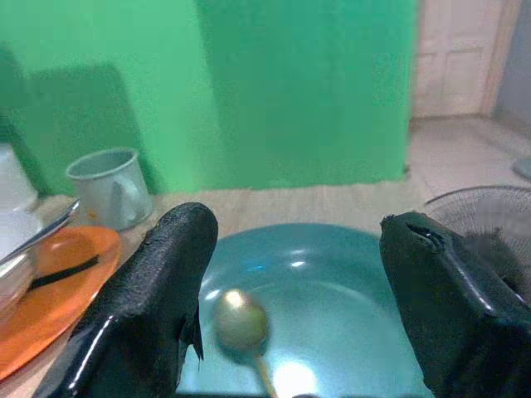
Input: Where should a robot be, right or left of the cup, to pull it away from the side edge of the picture it's nearest?
Output: right
Input: Which half of the picture (right or left) would you mask so that the cup disappears?
Output: left
Input: Suppose a robot must pull the white bowl seen at (13, 271), not push it, so it ends up further off-centre in the image. Which side of the white bowl seen at (13, 271) should the gripper hold, left or right?
Output: left
